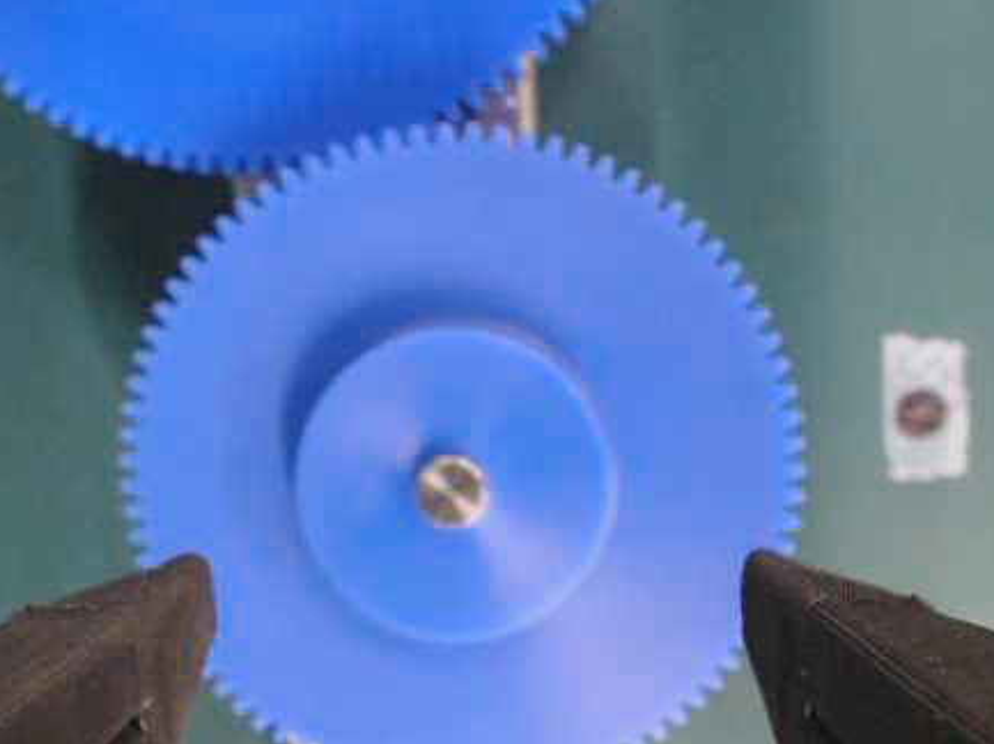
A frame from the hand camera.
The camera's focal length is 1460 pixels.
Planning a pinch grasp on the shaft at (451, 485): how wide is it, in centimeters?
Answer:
1.2 cm
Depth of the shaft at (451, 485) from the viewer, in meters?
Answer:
0.246 m
